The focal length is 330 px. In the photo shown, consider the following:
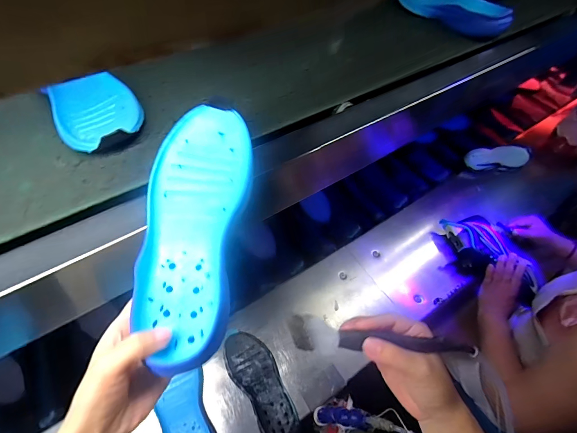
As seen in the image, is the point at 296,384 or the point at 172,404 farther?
the point at 296,384

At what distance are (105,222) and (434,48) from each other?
0.57m

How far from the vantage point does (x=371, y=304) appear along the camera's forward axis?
28.10 inches

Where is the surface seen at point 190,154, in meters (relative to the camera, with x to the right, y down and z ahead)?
(-0.101, -0.063, 0.333)

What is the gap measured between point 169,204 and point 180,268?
0.214ft

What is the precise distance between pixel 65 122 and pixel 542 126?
1.41m

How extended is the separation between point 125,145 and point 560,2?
36.16 inches

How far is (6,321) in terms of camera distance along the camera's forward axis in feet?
1.96

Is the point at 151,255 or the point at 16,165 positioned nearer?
the point at 151,255

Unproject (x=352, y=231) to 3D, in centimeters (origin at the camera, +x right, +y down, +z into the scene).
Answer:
(17.3, 4.0, 88.6)

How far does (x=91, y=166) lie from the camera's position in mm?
368

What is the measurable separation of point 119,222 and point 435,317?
2.439ft

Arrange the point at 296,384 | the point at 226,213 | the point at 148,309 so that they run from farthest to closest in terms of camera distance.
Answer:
the point at 296,384 > the point at 226,213 > the point at 148,309

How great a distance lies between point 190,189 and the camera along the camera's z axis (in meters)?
0.33

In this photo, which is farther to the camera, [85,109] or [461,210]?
[461,210]

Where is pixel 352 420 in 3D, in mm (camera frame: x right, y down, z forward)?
(97, 307, 490)

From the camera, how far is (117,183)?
360mm

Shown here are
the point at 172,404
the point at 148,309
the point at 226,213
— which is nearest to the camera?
the point at 148,309

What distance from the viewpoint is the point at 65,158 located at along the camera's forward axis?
0.37 m

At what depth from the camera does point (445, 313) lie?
78.3 cm

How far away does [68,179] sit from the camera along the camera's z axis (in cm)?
35.6

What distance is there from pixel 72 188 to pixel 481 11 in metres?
0.71

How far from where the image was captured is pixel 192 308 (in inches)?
11.21
